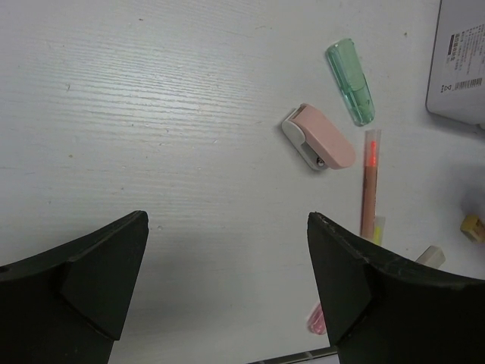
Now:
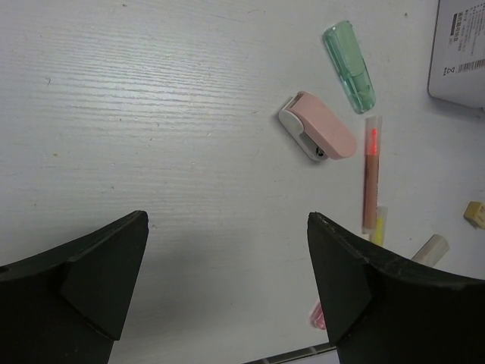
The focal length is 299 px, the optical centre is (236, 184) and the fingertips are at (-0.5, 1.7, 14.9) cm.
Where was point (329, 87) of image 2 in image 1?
[330, 100]
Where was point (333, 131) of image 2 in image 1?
[333, 142]
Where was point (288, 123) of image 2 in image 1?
[290, 134]
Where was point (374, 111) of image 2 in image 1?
[374, 124]
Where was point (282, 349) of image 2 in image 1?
[278, 352]
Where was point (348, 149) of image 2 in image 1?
[347, 159]
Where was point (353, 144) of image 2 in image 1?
[352, 155]
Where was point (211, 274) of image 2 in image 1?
[211, 275]
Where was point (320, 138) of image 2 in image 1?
[321, 148]
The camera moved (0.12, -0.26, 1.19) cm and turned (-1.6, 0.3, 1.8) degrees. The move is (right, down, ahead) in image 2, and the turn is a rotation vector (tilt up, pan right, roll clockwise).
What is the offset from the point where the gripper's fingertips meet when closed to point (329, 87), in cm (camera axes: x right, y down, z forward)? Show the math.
Match in image 1: (330, 100)
Lens distortion: small
Without the rotation = (330, 100) rotated by (1.6, -0.3, -1.8) degrees = (326, 88)
Disparity in x = 326 - 329 = -3 px, too small to triangulate
Depth ≈ 27.9 cm
Right of the camera ≈ 8.7 cm
Down from the camera ≈ -9.2 cm
From the fingertips = (right, down, depth) - fingertips = (8.7, -9.2, 27.9) - (-0.5, 1.7, 14.9) = (9.2, -10.9, 13.0) cm
Between the fingers? no
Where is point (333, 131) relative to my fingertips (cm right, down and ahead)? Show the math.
Match in image 1: (333, 142)
Lens distortion: small
Without the rotation = (333, 142) rotated by (1.6, -0.3, -1.8) degrees = (330, 131)
Disparity in x = 330 - 333 = -3 px, too small to triangulate
Depth ≈ 24.1 cm
Right of the camera = (x - centre x) × depth / focal length = (333 - 236) × 24.1 / 299 = 7.8 cm
Down from the camera = (y - centre y) × depth / focal length = (131 - 184) × 24.1 / 299 = -4.3 cm
From the fingertips = (right, down, depth) - fingertips = (7.8, -4.3, 24.1) - (-0.5, 1.7, 14.9) = (8.3, -6.0, 9.2) cm
Between the fingers? no
